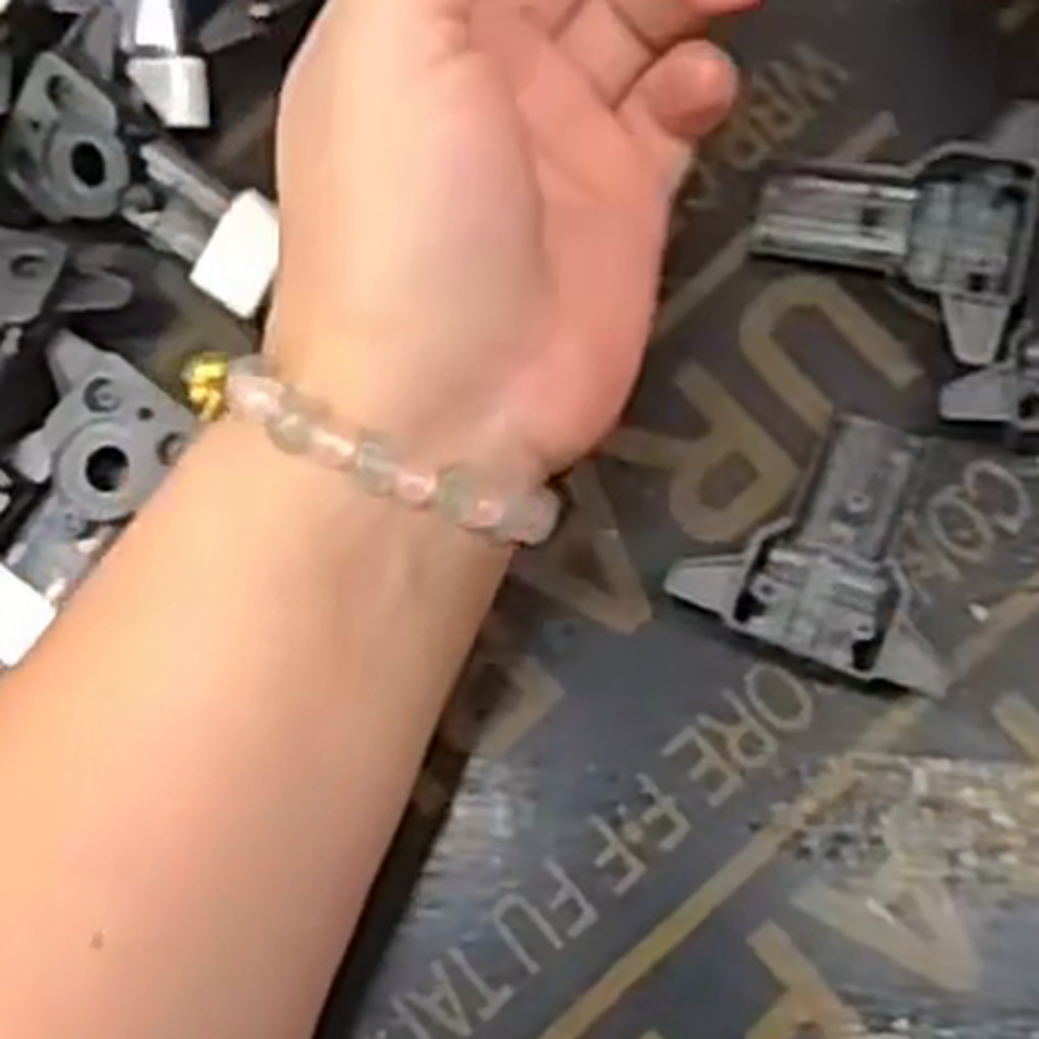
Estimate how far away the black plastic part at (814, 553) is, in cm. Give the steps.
Endpoints: (663, 581), (907, 581)
True size: about 5.1 cm
Size in pixels = 907 - 663 = 244 px
Focal length: about 1780 px
Depth = focal length * true size / size in pixels = 1780 * 5.1 / 244 = 37.2 cm
